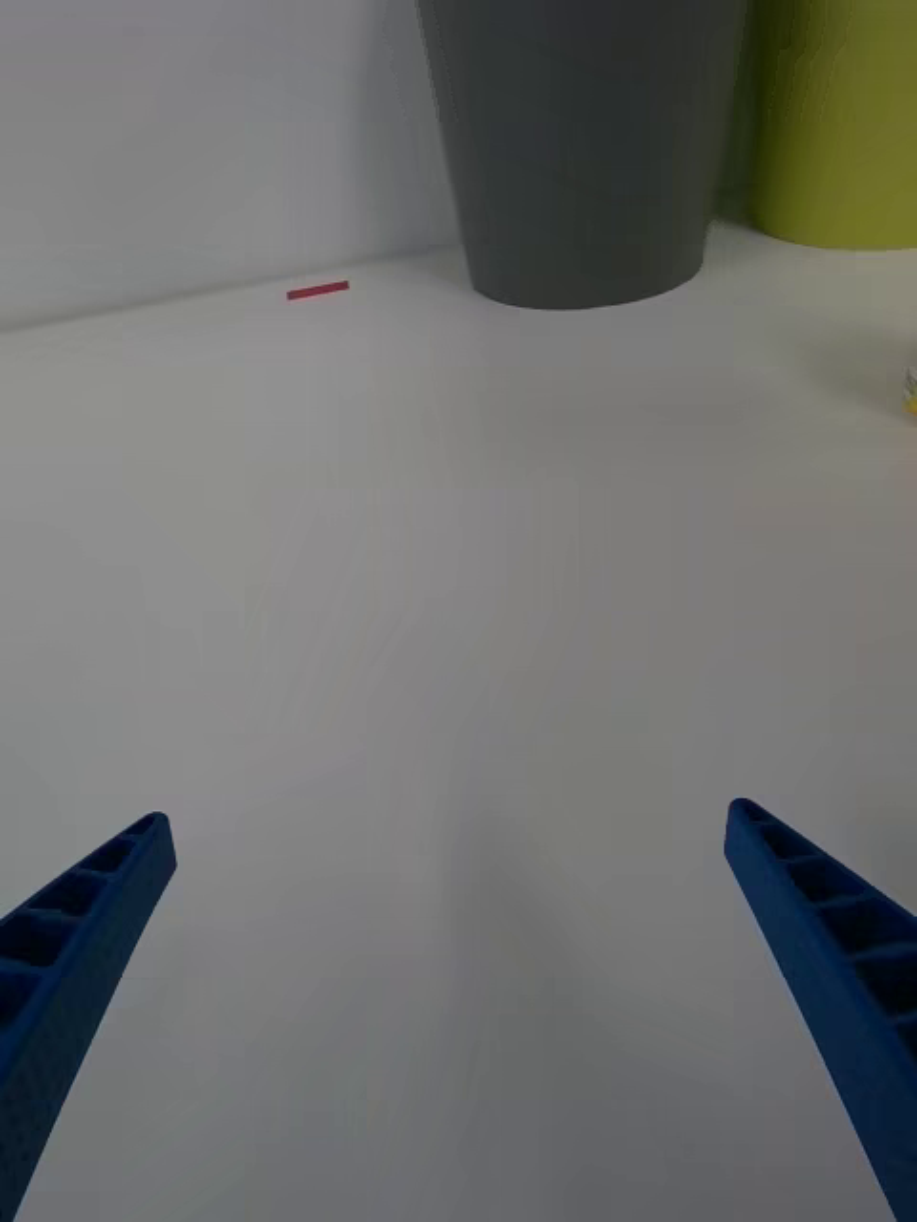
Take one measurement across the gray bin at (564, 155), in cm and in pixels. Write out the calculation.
Physical size ~ 16.0 cm
Edges: (447, 154), (721, 154)
Size in the image = 721 - 447 = 274 px
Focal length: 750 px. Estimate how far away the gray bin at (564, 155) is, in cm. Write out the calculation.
Distance = focal length * physical size / size in the image = 750 * 16.0 / 274 = 43.8 cm
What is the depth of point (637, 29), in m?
0.36
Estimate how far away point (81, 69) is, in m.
0.47
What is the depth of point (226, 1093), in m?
0.15
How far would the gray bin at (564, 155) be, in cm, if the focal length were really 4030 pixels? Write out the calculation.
Distance = focal length * physical size / size in the image = 4030 * 16.0 / 274 = 235.3 cm
